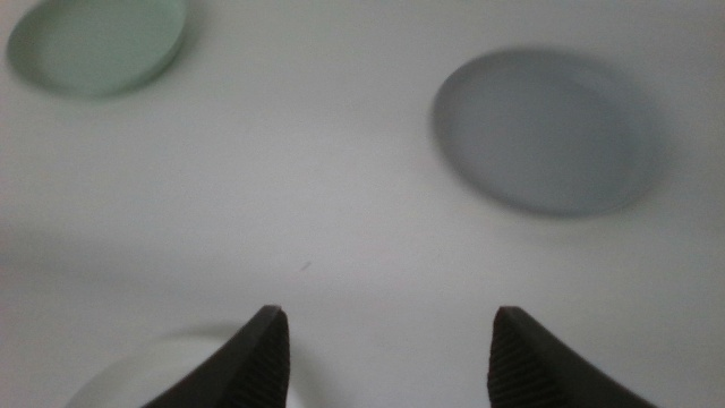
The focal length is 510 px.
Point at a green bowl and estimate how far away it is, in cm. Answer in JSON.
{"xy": [97, 42], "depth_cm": 49.9}
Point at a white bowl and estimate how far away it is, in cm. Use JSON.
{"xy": [171, 368], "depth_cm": 36.9}
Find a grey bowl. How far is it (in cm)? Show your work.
Location: (548, 128)
Edge pixels: (432, 117), (661, 147)
Size in pixels = √((661 − 432)² + (147 − 117)²) = 231 px
Physical size ≈ 18.7 cm
Distance from the camera = focal length × physical size ÷ size in pixels = 510 × 18.7 ÷ 231 = 41.3 cm
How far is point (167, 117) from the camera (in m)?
0.48
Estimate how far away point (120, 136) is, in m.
0.48
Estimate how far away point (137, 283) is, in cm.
39.9
